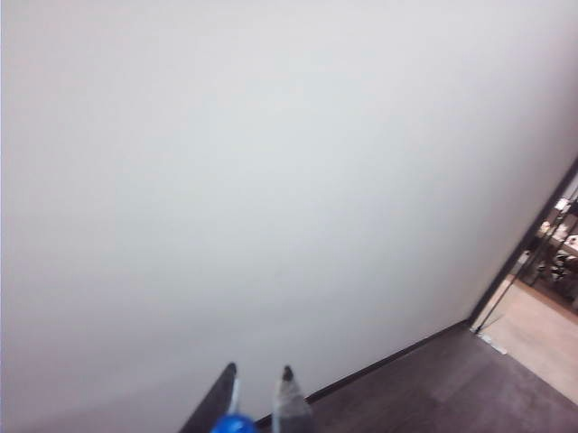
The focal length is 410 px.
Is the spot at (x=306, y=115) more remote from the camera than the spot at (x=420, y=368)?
No.

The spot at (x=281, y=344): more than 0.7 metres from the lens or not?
Yes.

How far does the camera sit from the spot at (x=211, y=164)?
0.70 metres.

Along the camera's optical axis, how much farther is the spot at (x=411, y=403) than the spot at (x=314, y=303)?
0.79 metres.

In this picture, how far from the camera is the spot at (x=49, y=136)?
0.50 metres.

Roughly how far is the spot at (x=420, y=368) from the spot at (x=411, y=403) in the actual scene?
0.37 metres.

